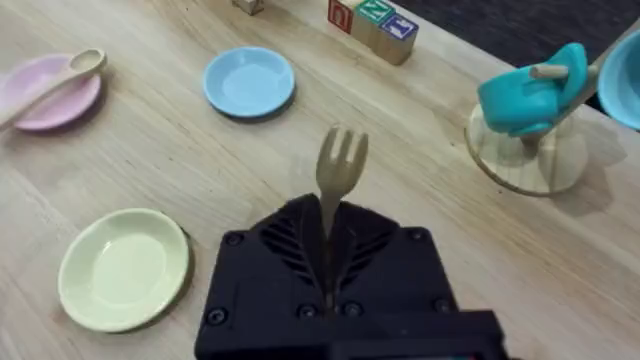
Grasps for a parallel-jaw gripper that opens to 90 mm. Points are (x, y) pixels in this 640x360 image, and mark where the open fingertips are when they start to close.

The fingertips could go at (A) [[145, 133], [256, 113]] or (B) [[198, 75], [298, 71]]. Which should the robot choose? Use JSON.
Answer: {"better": "B", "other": "finger_hits_object"}

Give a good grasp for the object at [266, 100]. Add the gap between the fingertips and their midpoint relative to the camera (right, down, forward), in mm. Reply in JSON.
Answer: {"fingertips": [[198, 94], [300, 81]], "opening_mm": 90, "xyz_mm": [-66, -78, 325]}

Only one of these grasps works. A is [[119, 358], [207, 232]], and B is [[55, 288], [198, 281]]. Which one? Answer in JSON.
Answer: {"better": "B", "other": "slips"}

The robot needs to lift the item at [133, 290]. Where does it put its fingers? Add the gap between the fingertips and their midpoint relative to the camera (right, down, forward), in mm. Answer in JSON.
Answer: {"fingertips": [[81, 333], [175, 214]], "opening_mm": 90, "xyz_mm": [-128, 63, 244]}

